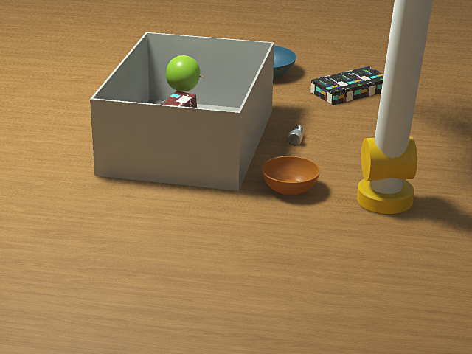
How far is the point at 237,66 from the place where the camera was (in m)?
2.295

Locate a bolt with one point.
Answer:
(296, 136)

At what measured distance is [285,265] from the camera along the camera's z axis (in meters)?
1.748

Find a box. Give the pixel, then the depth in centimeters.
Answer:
(348, 85), 238.7 centimeters

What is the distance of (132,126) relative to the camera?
1.969 metres

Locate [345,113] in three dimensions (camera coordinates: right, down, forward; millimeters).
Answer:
(256, -149, 2330)

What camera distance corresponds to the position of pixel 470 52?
2.694 meters

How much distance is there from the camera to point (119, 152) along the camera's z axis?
6.567ft

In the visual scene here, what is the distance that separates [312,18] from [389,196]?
1.154 m

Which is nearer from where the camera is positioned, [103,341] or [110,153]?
[103,341]

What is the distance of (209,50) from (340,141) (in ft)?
1.223

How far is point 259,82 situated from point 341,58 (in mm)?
591

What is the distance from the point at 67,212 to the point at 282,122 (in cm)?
60.1

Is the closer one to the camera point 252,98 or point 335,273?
point 335,273

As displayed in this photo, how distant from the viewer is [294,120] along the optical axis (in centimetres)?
229.0

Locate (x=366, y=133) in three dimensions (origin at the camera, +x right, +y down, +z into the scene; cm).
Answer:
(29.3, -9.8, 223.4)

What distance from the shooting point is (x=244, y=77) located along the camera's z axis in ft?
7.561

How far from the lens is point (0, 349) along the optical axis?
152.9cm

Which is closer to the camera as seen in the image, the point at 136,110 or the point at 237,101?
the point at 136,110
